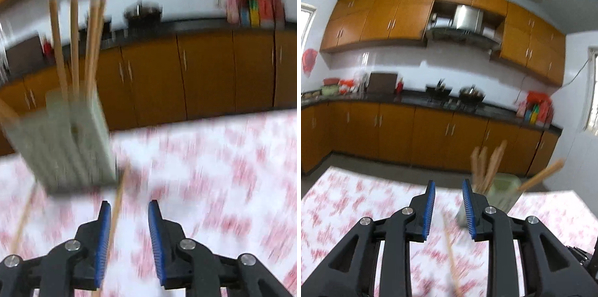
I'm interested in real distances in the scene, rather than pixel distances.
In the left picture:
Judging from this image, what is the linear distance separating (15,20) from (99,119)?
6.762 ft

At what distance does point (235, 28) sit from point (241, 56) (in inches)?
8.44

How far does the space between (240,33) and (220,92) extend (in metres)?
0.484

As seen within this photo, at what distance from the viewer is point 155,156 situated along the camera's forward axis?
1.115 feet

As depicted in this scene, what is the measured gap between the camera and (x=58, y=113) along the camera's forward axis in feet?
0.692

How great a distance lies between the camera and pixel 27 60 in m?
1.546

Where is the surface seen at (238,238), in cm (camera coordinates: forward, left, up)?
(19.3, -10.3, -9.8)

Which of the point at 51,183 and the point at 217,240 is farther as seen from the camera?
the point at 51,183

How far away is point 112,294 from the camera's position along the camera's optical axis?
16.2 centimetres

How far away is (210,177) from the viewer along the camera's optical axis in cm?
28.1

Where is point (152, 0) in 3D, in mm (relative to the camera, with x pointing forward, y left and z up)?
(1431, -72, 1312)

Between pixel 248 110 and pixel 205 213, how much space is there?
4.975 feet

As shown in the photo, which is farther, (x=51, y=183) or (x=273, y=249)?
(x=51, y=183)

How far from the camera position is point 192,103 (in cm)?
144.0

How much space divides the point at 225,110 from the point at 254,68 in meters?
0.416

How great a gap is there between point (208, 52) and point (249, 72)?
366 millimetres

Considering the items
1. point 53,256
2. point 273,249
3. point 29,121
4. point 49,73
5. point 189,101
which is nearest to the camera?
point 53,256

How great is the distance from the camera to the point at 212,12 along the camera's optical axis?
149.2cm

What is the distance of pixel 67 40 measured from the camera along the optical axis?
1561mm

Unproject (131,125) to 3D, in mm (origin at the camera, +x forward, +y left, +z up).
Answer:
(1518, 130, 177)

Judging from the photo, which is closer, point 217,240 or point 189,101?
point 217,240

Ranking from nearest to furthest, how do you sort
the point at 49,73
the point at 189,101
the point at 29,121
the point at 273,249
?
the point at 273,249 → the point at 29,121 → the point at 49,73 → the point at 189,101

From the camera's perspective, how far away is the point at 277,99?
1.424 m
